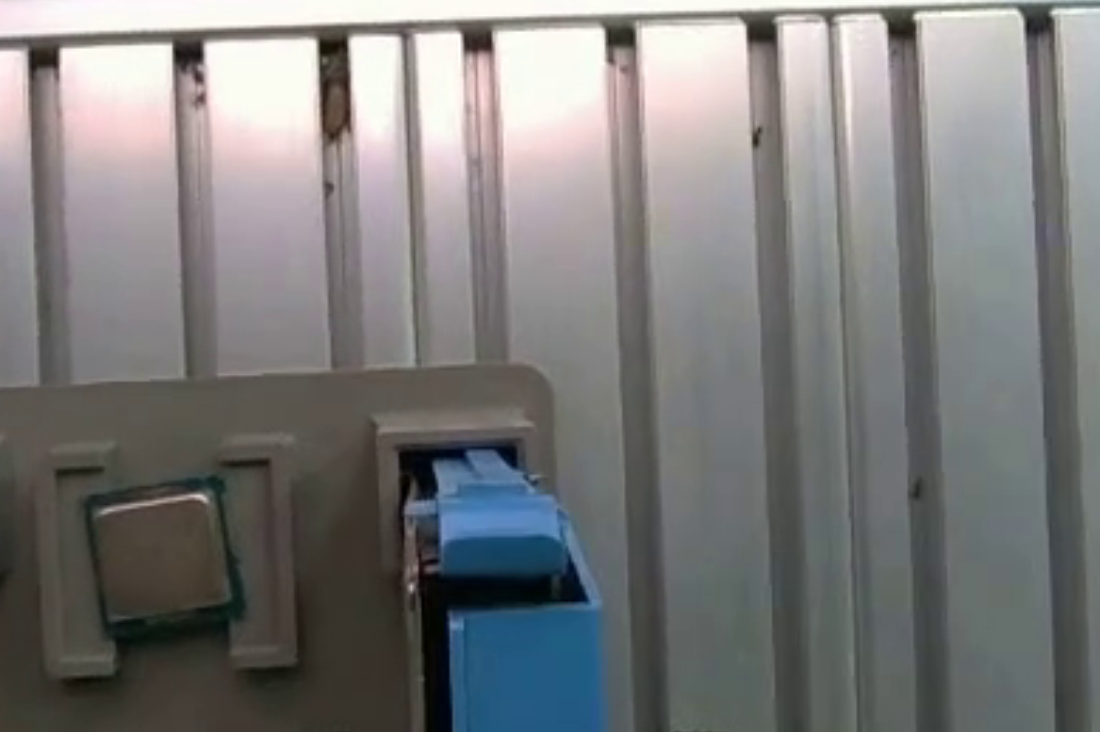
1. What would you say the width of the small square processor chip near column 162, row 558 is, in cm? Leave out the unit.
3.5
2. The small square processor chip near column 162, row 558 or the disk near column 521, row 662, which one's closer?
disk
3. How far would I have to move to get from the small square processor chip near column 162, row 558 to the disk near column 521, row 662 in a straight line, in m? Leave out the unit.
0.160
